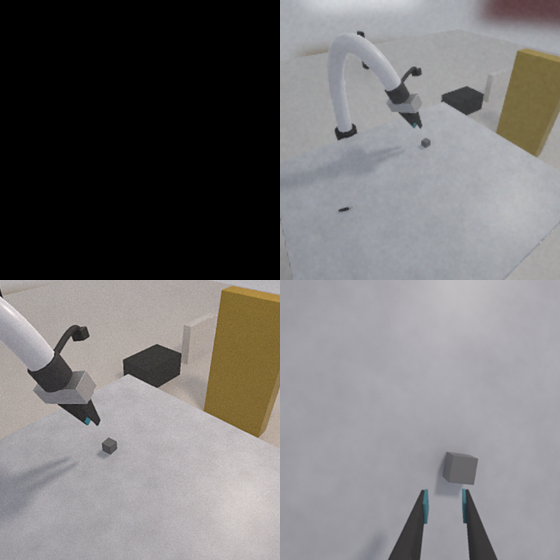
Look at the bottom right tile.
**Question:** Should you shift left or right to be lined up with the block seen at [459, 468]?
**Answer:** From the hand's current position, the block seen at [459, 468] is to the right.

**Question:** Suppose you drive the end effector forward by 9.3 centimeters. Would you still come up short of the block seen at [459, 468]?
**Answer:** No

